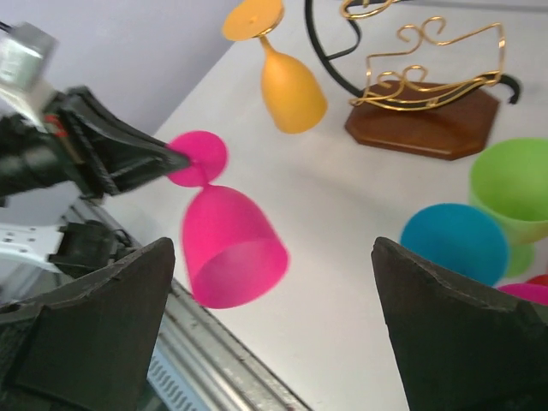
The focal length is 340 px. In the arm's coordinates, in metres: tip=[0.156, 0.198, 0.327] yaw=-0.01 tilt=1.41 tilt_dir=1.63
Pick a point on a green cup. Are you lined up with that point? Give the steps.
Green cup: pixel (509, 175)
Spot straight below the gripper: (377, 335)
Gap right in the picture ≈ 0.158 m
Gap up in the picture ≈ 0.118 m
Picture right, in the arm's axes = (cos(yaw), sin(yaw)) = (cos(-0.01), sin(-0.01)) = (1.000, -0.010)
Picture up, in the arm's axes = (-sin(yaw), cos(yaw)) = (0.010, 1.000)
Move = gap right × picture right + gap up × picture up = 0.158 × (1.000, -0.010) + 0.118 × (0.010, 1.000) = (0.159, 0.116) m
Target = tip + move = (0.156, 0.198) + (0.159, 0.116) = (0.315, 0.314) m
Length of the move = √(0.159² + 0.116²) = 0.197 m
Lined up (within 0.02 m)? 0.197 ≥ 0.02, so no
